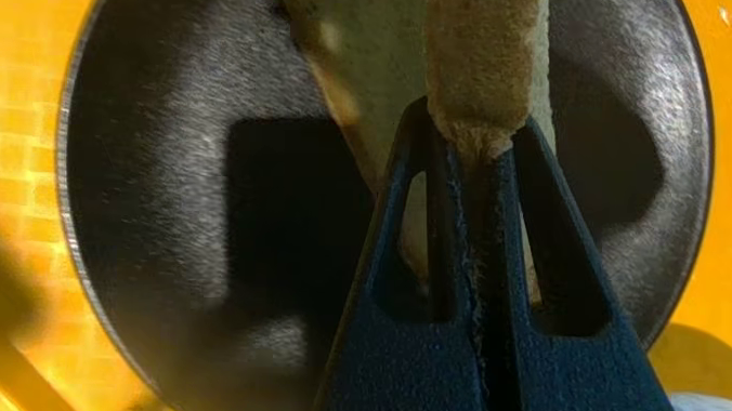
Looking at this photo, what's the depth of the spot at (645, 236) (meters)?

about 0.220 m

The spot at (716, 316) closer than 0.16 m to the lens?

no

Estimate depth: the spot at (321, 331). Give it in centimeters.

about 20.6 cm

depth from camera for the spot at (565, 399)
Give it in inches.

about 3.1 in

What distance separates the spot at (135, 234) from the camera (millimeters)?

about 190 mm

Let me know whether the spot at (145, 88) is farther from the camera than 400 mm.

no

